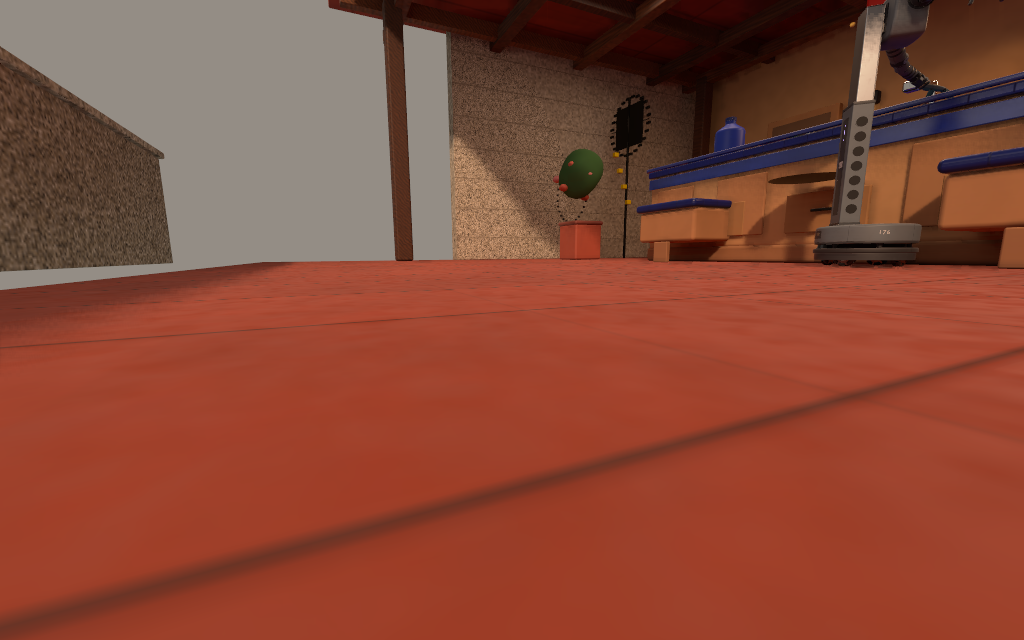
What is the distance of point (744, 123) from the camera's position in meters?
7.224

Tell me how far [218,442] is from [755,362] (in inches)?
12.93

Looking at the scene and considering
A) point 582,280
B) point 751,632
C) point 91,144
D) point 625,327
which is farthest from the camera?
point 91,144

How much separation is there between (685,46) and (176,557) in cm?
859.1

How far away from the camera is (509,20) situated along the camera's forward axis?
5.525m

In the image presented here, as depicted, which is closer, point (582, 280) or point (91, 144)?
point (582, 280)

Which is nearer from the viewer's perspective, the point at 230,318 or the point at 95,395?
the point at 95,395

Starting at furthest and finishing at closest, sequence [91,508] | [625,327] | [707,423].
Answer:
[625,327] > [707,423] > [91,508]

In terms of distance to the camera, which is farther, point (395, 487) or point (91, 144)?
point (91, 144)

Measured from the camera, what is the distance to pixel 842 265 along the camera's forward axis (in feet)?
7.267

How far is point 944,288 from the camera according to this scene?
2.868 ft

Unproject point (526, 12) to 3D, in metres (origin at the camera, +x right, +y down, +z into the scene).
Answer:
(0.186, -3.941, 5.210)

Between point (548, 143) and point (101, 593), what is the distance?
7408 mm

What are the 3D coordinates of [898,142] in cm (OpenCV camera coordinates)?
(232.9, -107.0, 245.0)

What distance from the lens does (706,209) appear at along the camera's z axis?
3348 mm

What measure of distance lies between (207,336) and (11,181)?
12.171ft

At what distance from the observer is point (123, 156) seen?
4.142 meters

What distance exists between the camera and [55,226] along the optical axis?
2.978 metres

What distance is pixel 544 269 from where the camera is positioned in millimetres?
2139

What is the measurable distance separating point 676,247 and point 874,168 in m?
1.629

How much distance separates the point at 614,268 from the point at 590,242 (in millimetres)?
3694

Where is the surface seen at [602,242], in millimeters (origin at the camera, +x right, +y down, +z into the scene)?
(1685, -1443, 7566)

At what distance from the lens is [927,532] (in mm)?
116
